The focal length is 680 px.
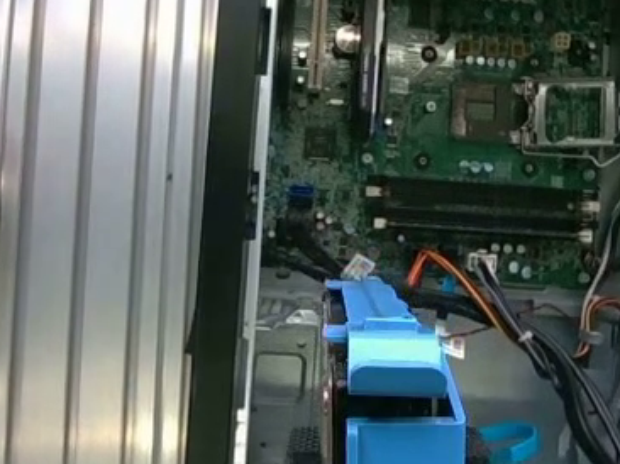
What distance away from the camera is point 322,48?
1.470 feet

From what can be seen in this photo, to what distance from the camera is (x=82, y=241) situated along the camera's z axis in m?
0.48

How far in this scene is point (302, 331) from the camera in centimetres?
47.7

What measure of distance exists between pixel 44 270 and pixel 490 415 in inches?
13.00

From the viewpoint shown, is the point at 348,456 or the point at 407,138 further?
the point at 407,138

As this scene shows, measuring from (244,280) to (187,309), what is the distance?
18.5 centimetres

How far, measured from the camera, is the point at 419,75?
1.513 ft

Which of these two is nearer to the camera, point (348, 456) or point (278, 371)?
point (348, 456)

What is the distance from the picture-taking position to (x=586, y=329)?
1.440ft

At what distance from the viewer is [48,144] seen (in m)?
0.48

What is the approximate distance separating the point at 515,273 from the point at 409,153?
110 millimetres

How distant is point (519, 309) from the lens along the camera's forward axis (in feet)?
1.54

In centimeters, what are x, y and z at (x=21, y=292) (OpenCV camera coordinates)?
(-20.2, 4.2, 47.9)

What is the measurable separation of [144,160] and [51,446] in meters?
0.21

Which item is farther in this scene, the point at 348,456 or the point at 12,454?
the point at 12,454

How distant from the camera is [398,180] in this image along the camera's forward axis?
1.486ft

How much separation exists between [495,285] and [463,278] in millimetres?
22

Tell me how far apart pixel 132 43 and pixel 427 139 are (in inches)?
8.67

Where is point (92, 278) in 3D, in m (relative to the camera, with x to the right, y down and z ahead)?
(-0.152, 0.032, 0.478)

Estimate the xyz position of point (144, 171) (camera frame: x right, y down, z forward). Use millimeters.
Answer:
(-116, -43, 478)

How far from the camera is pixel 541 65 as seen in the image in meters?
0.46
